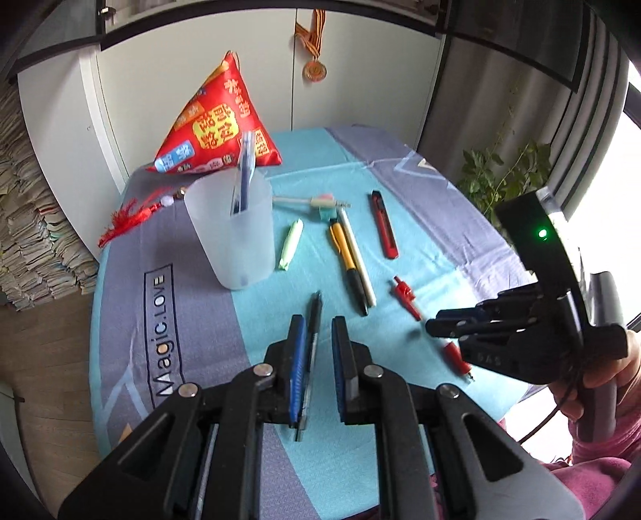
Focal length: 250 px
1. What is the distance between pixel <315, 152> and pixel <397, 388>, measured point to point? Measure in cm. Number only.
42.2
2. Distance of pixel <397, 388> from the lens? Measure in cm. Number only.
6.7
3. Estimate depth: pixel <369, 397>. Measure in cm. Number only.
7.0
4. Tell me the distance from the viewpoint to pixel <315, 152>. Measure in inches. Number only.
16.3
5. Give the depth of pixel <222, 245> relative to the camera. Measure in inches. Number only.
7.1
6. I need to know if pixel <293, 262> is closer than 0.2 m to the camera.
no
